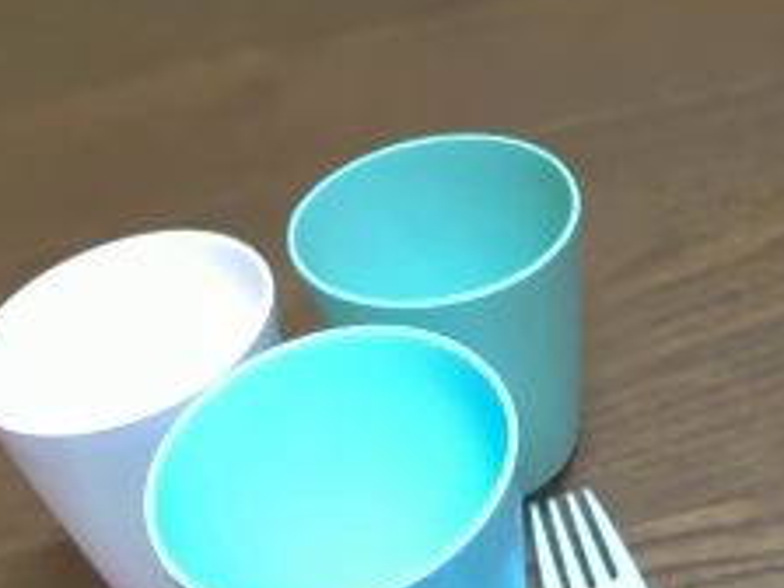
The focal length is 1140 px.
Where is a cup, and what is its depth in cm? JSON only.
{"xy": [113, 337], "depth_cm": 30.2}
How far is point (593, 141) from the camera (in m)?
0.468
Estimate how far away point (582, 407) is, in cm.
34.0
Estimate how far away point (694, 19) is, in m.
0.546
